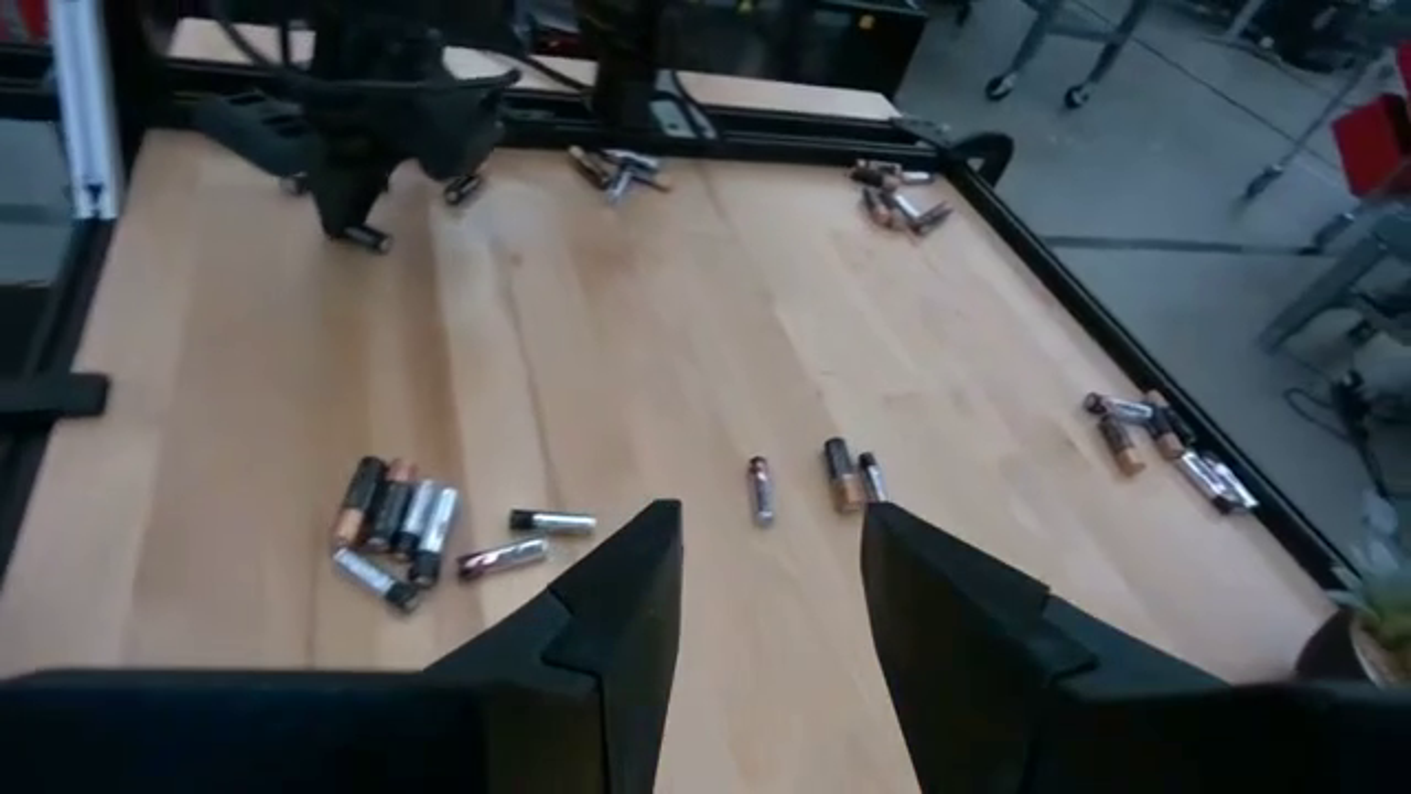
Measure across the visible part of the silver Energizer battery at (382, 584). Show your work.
Physical size ≈ 4.5 cm
Endpoints: (334, 554), (416, 605)
Size in the image = √((416 - 334)² + (605 - 554)²) = 97 px
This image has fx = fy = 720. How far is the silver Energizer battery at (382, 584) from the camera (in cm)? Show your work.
Depth = focal length × physical size / size in the image = 720 × 4.5 / 97 = 33.4 cm
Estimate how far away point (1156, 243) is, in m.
2.836
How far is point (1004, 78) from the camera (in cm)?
350.1
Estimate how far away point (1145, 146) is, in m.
3.569
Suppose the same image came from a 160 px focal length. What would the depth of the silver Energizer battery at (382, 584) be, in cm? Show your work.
Depth = focal length × physical size / size in the image = 160 × 4.5 / 97 = 7.4 cm
